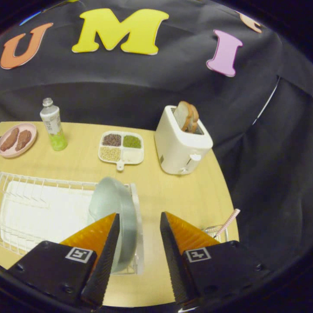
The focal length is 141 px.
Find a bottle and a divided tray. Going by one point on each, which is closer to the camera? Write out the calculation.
Bottle: pixel (53, 124), depth ~ 36.4 cm
Divided tray: pixel (121, 147), depth ~ 52.1 cm
Comparison: 36.4 < 52.1
Answer: bottle
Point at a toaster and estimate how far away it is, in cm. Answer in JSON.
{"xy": [181, 143], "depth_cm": 38.3}
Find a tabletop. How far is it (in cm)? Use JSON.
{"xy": [173, 195], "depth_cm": 44.7}
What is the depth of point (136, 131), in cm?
64.4
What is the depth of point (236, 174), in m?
0.77
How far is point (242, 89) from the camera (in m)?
0.47
